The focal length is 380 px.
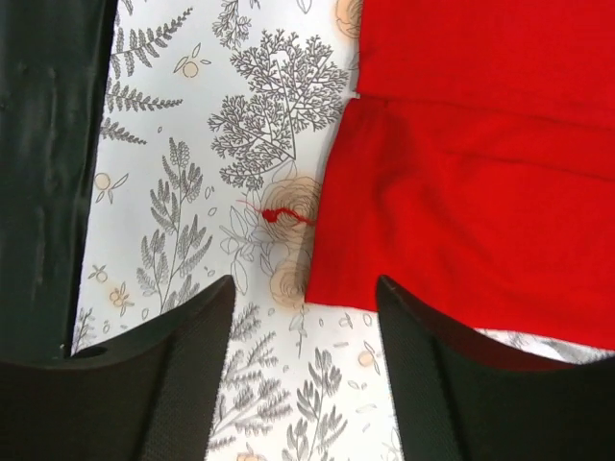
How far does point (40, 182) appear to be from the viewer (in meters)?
0.192

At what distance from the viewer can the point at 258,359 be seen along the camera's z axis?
0.223 metres

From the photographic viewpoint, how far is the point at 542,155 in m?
0.206

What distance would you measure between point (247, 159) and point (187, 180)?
0.033 meters

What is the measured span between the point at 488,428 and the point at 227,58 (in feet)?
0.616

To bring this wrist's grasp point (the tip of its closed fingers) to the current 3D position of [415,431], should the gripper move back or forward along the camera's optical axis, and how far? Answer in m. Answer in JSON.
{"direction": "back", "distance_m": 0.058}

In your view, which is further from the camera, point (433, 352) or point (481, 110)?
point (481, 110)

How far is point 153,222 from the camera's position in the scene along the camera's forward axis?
20.1cm

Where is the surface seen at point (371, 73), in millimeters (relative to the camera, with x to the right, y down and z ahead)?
(32, -81, 190)

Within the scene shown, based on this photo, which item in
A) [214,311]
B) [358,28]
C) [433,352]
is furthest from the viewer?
[358,28]

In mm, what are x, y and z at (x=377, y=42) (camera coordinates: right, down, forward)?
(35, -96, 187)

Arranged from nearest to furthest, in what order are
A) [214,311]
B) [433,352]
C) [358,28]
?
[433,352], [214,311], [358,28]

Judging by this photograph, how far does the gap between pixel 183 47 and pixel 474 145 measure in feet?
0.519

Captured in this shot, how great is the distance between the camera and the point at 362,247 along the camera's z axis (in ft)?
0.679

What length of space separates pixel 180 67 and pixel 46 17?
0.064m

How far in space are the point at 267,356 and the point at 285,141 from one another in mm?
124

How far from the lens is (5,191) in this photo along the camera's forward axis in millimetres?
192

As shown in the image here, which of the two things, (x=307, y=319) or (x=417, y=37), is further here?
(x=307, y=319)

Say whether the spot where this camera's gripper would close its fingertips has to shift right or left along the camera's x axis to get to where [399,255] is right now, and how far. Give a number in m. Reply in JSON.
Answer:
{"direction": "right", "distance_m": 0.052}

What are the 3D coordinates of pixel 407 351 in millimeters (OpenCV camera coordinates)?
(26, 31, 98)

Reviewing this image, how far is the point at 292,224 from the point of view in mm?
207

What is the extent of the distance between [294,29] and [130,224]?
13.1 cm

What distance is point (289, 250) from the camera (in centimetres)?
21.0

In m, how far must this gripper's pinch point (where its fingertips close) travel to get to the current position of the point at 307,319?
0.077

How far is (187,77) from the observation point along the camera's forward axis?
187 mm

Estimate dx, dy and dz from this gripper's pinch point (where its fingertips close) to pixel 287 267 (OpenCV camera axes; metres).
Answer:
(-0.010, -0.001, 0.063)
